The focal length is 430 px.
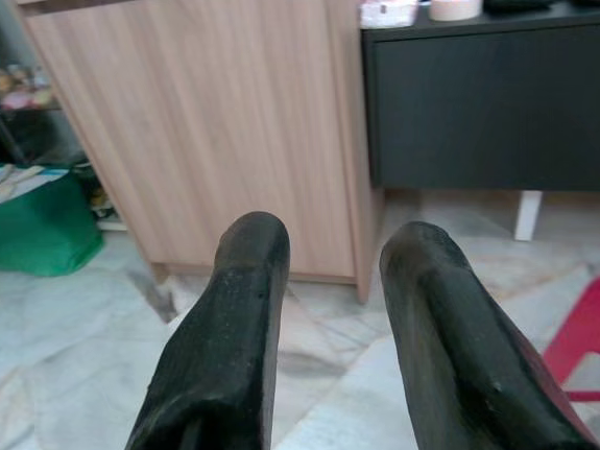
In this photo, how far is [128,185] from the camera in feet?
3.166

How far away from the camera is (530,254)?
1.058 m

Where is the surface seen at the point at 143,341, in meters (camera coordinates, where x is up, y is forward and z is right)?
(-0.285, 1.028, -0.382)

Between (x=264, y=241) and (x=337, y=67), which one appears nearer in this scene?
(x=264, y=241)

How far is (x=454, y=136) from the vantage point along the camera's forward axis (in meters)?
0.873

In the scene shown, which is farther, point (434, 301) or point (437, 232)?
point (437, 232)

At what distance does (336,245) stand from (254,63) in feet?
1.357

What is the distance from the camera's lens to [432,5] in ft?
2.595

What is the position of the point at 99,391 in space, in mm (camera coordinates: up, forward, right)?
(-370, 939, -447)

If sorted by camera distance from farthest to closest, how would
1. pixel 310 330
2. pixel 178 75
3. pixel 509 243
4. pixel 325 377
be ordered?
1. pixel 509 243
2. pixel 310 330
3. pixel 325 377
4. pixel 178 75

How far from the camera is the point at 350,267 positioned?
3.126 ft

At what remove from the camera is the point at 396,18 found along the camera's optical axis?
0.767 meters

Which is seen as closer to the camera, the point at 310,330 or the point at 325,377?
the point at 325,377

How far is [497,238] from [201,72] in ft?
2.804

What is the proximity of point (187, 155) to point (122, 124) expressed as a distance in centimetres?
14.3

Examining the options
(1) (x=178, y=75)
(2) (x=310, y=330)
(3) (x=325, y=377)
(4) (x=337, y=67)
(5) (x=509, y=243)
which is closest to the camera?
(4) (x=337, y=67)

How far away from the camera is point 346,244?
0.911m

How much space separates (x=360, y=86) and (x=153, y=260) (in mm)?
695

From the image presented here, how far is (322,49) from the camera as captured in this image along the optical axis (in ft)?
2.149

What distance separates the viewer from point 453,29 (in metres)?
0.753

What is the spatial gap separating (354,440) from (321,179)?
19.28 inches

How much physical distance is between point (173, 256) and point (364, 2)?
28.93 inches

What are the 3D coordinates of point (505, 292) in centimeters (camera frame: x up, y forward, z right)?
(-15.8, 97.5, 47.8)
